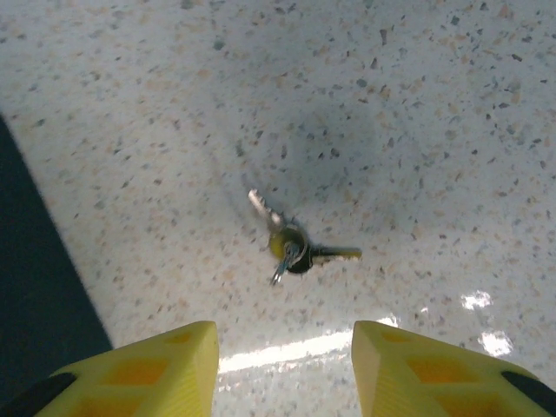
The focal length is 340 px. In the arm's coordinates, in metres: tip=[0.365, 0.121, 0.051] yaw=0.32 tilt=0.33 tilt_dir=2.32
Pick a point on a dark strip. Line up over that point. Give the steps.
Dark strip: pixel (35, 287)
Spot straight below the gripper: (298, 286)
Offset right in the picture ≈ -0.116 m
Offset up in the picture ≈ -0.007 m
Picture right, in the arm's axes = (cos(yaw), sin(yaw)) = (cos(0.32), sin(0.32)) = (0.949, 0.315)
Picture up, in the arm's axes = (-sin(yaw), cos(yaw)) = (-0.315, 0.949)
Move = offset right × picture right + offset up × picture up = -0.116 × (0.949, 0.315) + (-0.007) × (-0.315, 0.949) = (-0.108, -0.043) m
New position = tip + move = (0.365, 0.121) + (-0.108, -0.043) = (0.257, 0.078) m
Length of the move = √((-0.108)² + (-0.043)²) = 0.116 m
Lined up to begin with (within 0.02 m)? 0.116 ≥ 0.02, so no
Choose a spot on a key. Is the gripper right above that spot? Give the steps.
Key: pixel (291, 248)
Spot straight below the gripper: (298, 286)
Offset right in the picture ≈ -0.002 m
Offset up in the picture ≈ 0.015 m
Picture right, in the arm's axes = (cos(yaw), sin(yaw)) = (cos(0.32), sin(0.32)) = (0.949, 0.315)
Picture up, in the arm's axes = (-sin(yaw), cos(yaw)) = (-0.315, 0.949)
Move = offset right × picture right + offset up × picture up = -0.002 × (0.949, 0.315) + 0.015 × (-0.315, 0.949) = (-0.007, 0.014) m
New position = tip + move = (0.365, 0.121) + (-0.007, 0.014) = (0.358, 0.135) m
Length of the move = √((-0.007)² + 0.014²) = 0.016 m
Lined up (within 0.02 m)? 0.016 < 0.02, so yes
